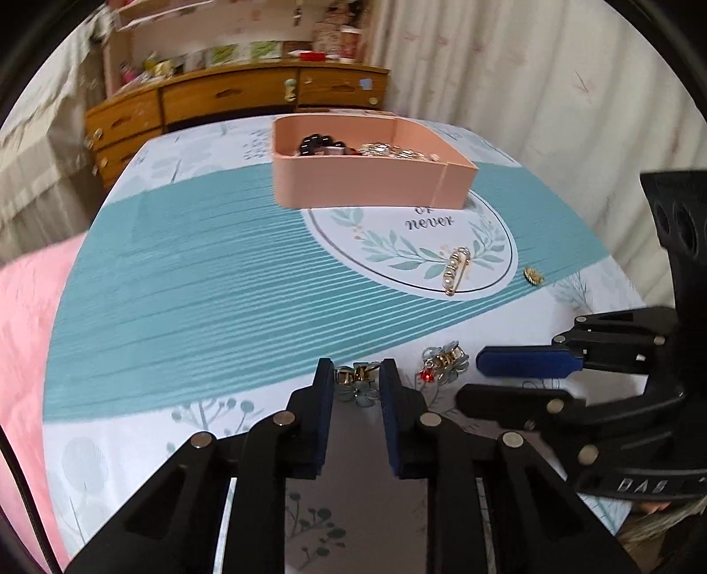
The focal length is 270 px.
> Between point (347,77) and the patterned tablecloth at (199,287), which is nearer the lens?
patterned tablecloth at (199,287)
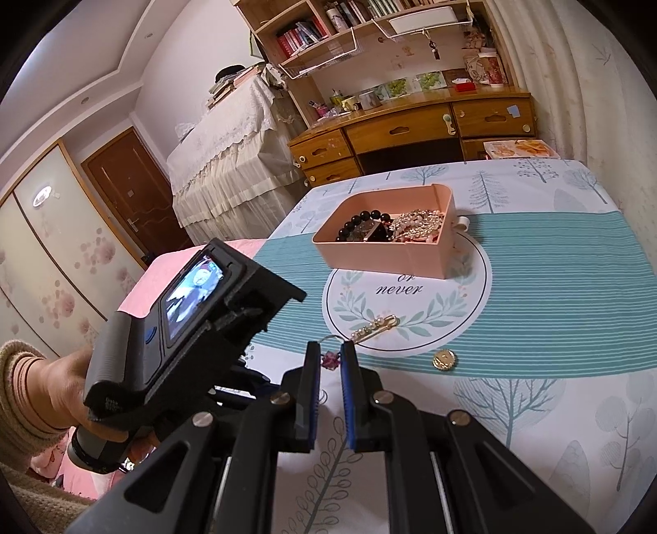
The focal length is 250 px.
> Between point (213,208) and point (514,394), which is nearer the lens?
point (514,394)
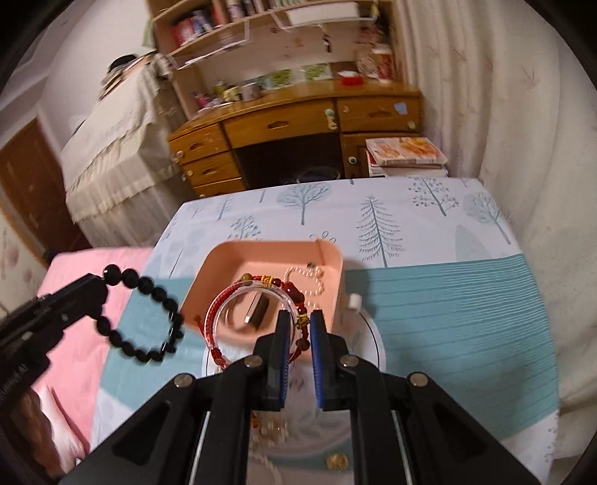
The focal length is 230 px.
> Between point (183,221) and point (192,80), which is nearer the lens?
point (183,221)
